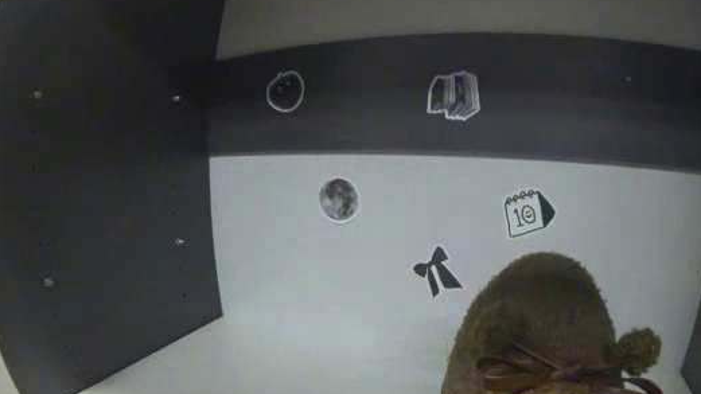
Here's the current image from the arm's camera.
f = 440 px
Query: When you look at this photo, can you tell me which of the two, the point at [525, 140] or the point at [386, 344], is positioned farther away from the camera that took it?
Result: the point at [386, 344]
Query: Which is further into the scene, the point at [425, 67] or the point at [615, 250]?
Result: the point at [425, 67]
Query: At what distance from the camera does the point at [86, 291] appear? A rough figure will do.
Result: 304 millimeters
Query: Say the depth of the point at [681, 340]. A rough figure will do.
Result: 271 millimeters
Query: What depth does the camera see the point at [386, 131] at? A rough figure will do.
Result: 369 millimeters
